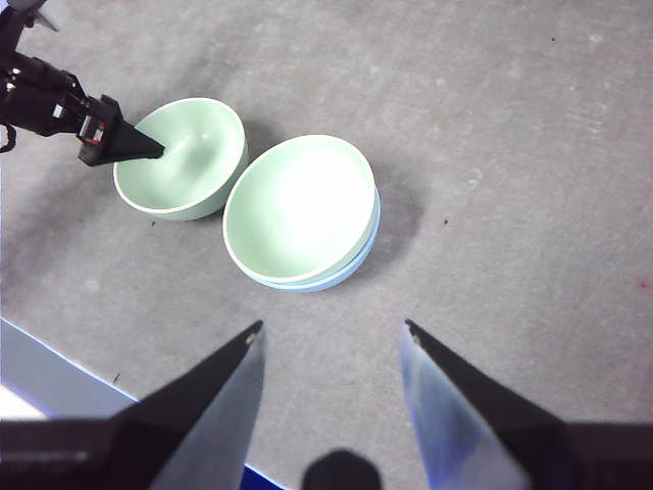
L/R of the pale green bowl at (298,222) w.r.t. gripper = left
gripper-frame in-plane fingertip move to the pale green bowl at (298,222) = 3.3 cm to the left and 6.5 cm down
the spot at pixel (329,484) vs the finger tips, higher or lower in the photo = lower
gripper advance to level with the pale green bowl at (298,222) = 29.6 cm
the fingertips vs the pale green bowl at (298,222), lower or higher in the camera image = lower
